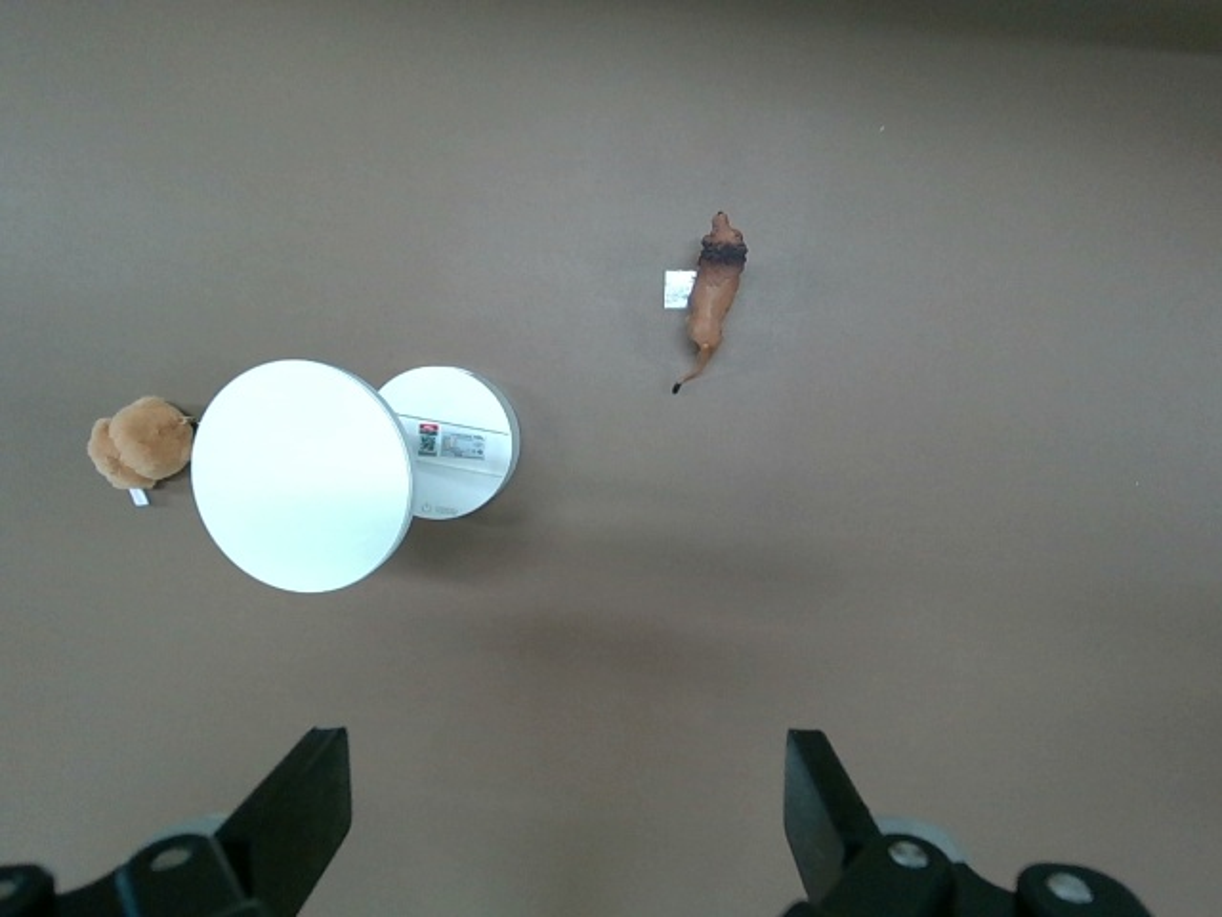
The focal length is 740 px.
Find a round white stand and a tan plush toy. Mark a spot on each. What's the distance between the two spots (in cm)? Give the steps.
Round white stand: at (461, 425), depth ≈ 56.9 cm
Tan plush toy: at (142, 444), depth ≈ 56.4 cm
Offset in the image plane ≈ 24.6 cm
Depth offset = 56.9 − 56.4 = 0.5 cm
Distance = √(offset in the image plane² + depth offset²) = √(24.6² + 0.5²) = 24.6 cm
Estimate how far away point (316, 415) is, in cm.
36.0
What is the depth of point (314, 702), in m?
0.626
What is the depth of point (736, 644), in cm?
60.7
